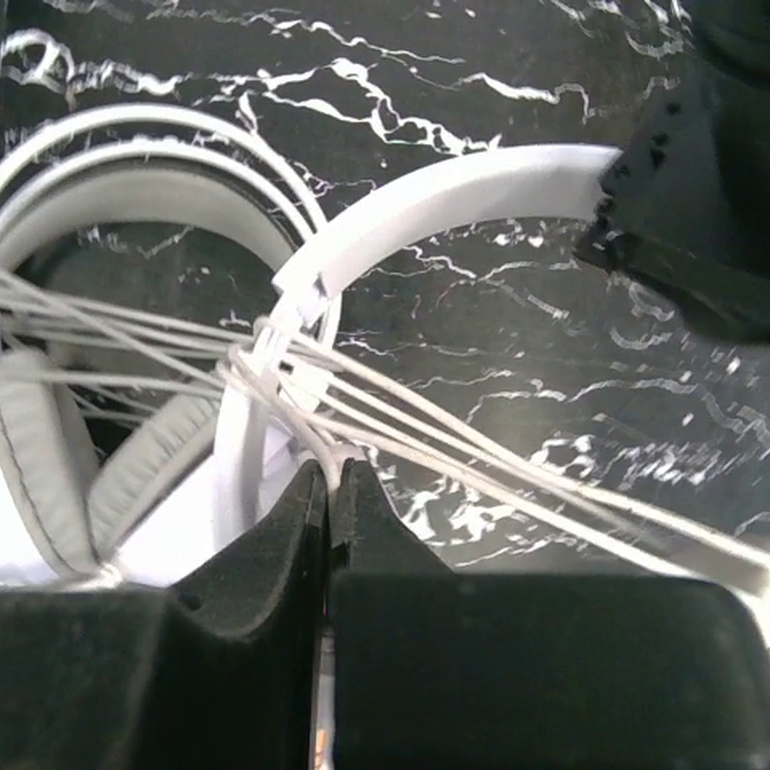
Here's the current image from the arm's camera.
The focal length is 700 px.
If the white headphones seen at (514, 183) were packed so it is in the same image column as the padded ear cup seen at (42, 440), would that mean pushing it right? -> no
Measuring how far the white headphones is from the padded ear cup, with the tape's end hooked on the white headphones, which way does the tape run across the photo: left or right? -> left
